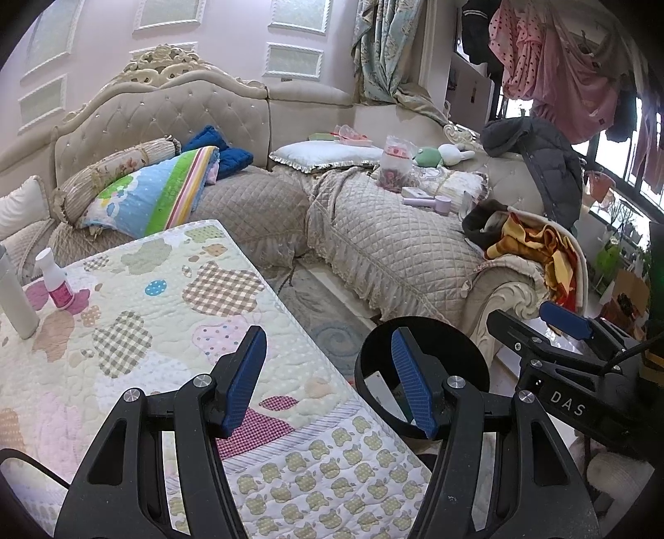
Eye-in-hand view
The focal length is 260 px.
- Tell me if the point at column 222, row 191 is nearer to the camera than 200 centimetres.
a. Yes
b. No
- a
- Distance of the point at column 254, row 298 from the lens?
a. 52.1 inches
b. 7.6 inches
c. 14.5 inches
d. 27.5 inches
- c
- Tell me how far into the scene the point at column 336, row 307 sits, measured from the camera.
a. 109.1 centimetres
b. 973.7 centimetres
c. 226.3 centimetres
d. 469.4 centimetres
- a
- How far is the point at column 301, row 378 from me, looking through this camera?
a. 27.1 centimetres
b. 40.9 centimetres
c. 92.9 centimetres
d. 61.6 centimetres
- a
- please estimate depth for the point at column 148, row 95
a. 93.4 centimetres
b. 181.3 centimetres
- a
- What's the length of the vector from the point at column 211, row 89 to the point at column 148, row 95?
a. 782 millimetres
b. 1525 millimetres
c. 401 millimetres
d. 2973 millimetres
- c
